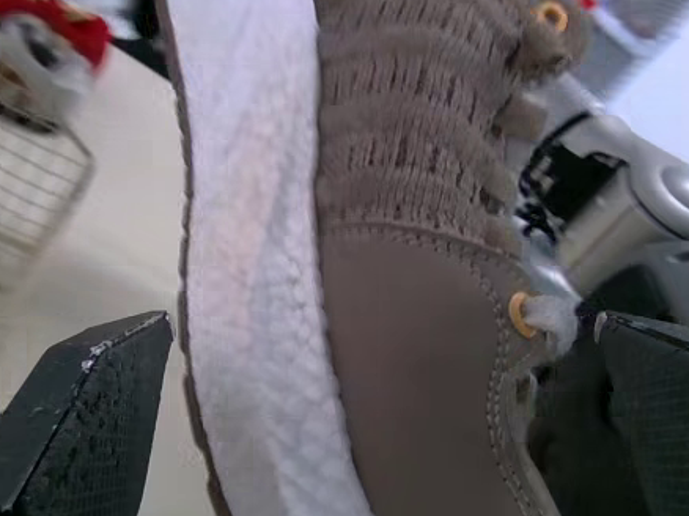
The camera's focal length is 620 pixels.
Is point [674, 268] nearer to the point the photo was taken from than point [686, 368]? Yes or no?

no

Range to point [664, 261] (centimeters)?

25.3 cm

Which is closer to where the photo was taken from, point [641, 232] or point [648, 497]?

point [648, 497]

